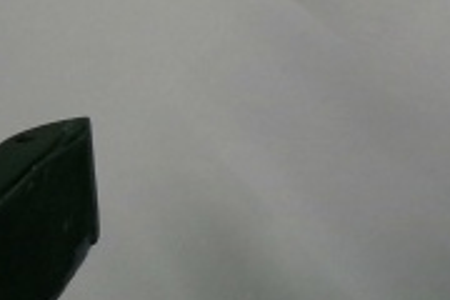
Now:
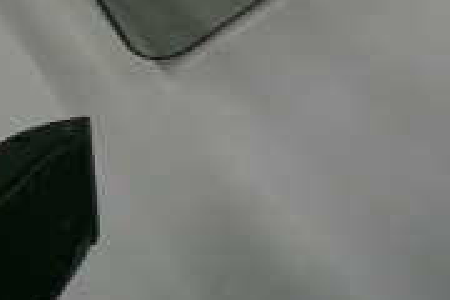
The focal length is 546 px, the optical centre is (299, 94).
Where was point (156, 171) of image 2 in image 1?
[130, 184]
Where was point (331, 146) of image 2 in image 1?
[304, 160]
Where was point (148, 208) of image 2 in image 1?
[122, 222]
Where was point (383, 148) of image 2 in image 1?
[355, 163]
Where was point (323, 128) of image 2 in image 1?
[297, 143]
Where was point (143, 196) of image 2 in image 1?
[117, 209]
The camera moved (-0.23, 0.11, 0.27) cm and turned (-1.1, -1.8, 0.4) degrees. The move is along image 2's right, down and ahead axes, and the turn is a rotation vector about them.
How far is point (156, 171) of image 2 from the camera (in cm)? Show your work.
Same point in image 1: (130, 184)
Lens distortion: small
Without the rotation = (130, 184) rotated by (1.1, 1.8, -0.4) degrees = (150, 174)
Parallax in x = 150 - 156 = -6 px, too small to triangulate
Depth by eye: about 14.7 cm
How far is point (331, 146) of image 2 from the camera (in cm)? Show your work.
Same point in image 1: (304, 160)
Lens distortion: small
Without the rotation = (304, 160) rotated by (1.1, 1.8, -0.4) degrees = (322, 149)
Parallax in x = 322 - 331 = -9 px, too small to triangulate
Depth by eye: about 14.4 cm
